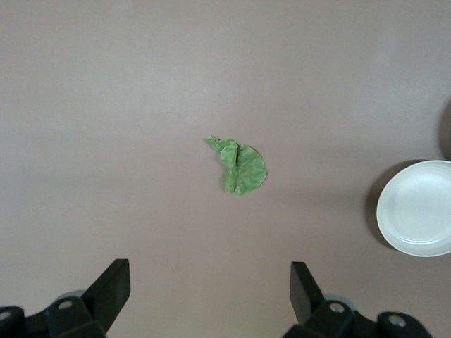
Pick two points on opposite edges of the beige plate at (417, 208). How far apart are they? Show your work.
Actual size: about 18.9 cm
Edges: (413, 164), (413, 255)
Apparent size = 255 - 164 = 91 px
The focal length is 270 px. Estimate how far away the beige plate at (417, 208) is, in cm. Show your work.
Depth = focal length * actual size / apparent size = 270 * 18.9 / 91 = 56.1 cm
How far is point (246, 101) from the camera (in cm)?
55.5
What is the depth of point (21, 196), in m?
0.65
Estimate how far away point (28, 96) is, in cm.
60.3
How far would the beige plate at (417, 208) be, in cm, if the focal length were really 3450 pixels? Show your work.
Depth = focal length * actual size / apparent size = 3450 * 18.9 / 91 = 716.5 cm
